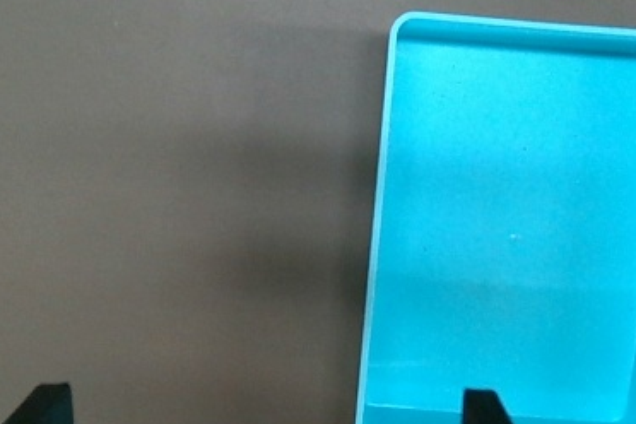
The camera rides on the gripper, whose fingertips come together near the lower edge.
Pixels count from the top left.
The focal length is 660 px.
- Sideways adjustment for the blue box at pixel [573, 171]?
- 211 mm to the right
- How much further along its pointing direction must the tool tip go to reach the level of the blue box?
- roughly 344 mm
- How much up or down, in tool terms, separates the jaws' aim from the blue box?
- 15 mm up
